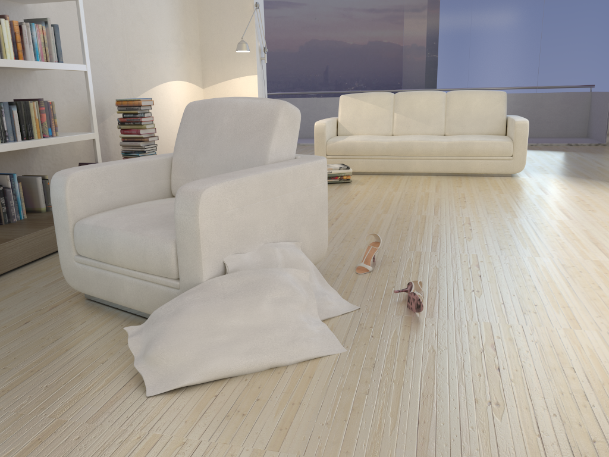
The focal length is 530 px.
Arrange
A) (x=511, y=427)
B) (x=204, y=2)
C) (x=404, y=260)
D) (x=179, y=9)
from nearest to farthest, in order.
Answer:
1. (x=511, y=427)
2. (x=404, y=260)
3. (x=179, y=9)
4. (x=204, y=2)

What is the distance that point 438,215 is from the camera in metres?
3.78

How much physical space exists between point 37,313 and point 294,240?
1125mm

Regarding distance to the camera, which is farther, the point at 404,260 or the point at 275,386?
the point at 404,260

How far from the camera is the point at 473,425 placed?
141 centimetres

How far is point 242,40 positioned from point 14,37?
2810 millimetres

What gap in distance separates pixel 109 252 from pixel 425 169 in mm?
4012

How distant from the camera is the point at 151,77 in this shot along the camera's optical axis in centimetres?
533

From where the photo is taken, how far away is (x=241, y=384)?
1.64 m

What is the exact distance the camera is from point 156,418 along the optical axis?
148 centimetres

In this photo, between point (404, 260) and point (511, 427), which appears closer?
point (511, 427)

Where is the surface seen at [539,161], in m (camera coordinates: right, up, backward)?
(2.84, 0.81, -6.37)

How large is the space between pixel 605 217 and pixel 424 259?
5.40 feet

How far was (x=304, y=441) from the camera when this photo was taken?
1362 millimetres

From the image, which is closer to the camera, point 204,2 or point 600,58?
point 204,2

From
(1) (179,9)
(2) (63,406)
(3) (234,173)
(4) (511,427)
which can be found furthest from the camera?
(1) (179,9)

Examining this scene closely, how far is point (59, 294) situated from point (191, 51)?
14.5 feet

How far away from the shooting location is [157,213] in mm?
2226

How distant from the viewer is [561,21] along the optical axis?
7611 millimetres

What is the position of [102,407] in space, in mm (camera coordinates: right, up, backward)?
(-588, -520, -1535)

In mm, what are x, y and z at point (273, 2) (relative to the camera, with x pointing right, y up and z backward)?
(-744, 5392, -12567)

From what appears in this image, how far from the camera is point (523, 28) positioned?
7.75 m

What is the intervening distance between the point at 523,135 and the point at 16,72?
441 cm
